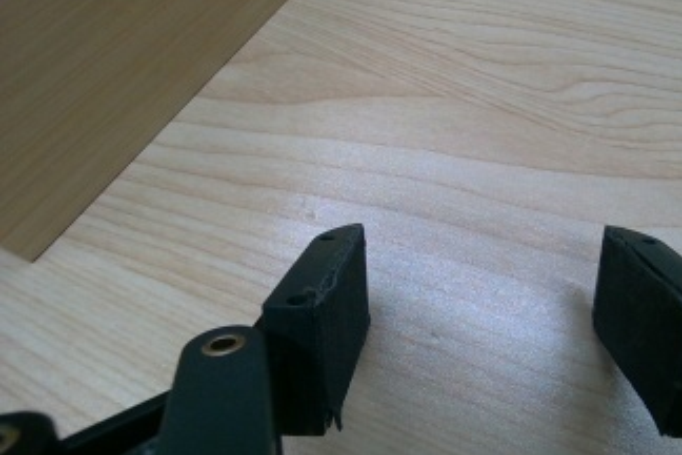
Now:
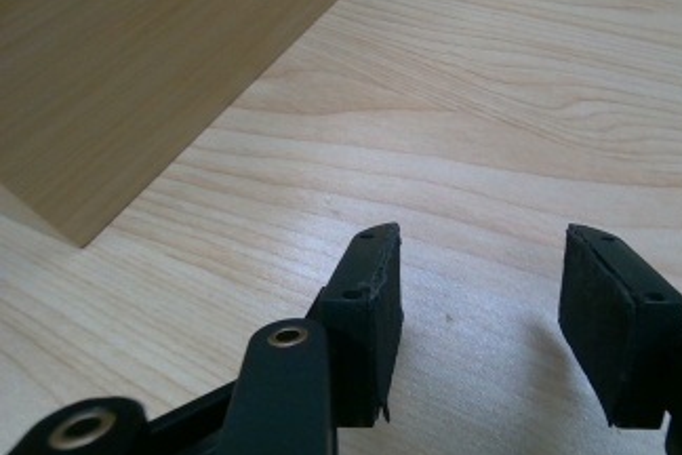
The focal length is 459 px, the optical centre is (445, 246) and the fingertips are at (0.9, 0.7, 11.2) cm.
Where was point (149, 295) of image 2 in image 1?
[105, 314]
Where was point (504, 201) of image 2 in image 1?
[496, 199]
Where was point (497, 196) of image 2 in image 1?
[489, 194]
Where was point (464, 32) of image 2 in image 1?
[453, 5]
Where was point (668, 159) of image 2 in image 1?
[679, 146]
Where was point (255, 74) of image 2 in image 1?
[224, 59]
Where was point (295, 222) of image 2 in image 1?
[266, 227]
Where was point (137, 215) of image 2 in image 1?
[93, 223]
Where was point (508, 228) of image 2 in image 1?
[500, 230]
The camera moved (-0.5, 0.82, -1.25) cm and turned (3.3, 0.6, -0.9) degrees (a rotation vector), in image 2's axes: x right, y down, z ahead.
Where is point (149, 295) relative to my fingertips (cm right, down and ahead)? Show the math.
Same point in image 1: (105, 314)
Lens distortion: small
Without the rotation = (105, 314) rotated by (-3.3, -0.6, 0.9) degrees = (93, 336)
Shift in x = 93 − 149 = -56 px
Pixels from centre = 93 − 445 = -352 px
Depth = (focal length × move right − pixels from centre × move ahead) / shift = (459 × (-0.5) − (-352) × (-1.25)) / (-56) = (-229.5 − 440) / (-56) = -669.5 / (-56) = 12.0 cm
Right of the camera = (x − centre x) × depth / focal length = (149 − 445) × 12.0 / 459 = -7.7 cm
Down from the camera = (y − centre y) × depth / focal length = (295 − 246) × 12.0 / 459 = 1.3 cm
Offset = (right, down, depth) − fingertips = (-7.7, 1.3, 12.0) − (0.9, 0.7, 11.2) = (-8.6, 0.6, 0.8) cm
Between the fingers? no
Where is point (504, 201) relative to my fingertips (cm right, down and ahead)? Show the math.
Same point in image 1: (496, 199)
Lens distortion: small
Without the rotation = (496, 199) rotated by (-3.3, -0.6, 0.9) degrees = (491, 226)
Shift in y = 226 − 201 = 25 px
Pixels from centre = 226 − 246 = -20 px
Depth = (focal length × move down − pixels from centre × move ahead) / shift = (459 × 0.82 − (-20) × (-1.25)) / 25 = (376.38 − 25) / 25 = 351.38 / 25 = 14.1 cm
Right of the camera = (x − centre x) × depth / focal length = (504 − 445) × 14.1 / 459 = 1.8 cm
Down from the camera = (y − centre y) × depth / focal length = (201 − 246) × 14.1 / 459 = -1.4 cm
Offset = (right, down, depth) − fingertips = (1.8, -1.4, 14.1) − (0.9, 0.7, 11.2) = (0.9, -2.1, 2.9) cm
Between the fingers? no
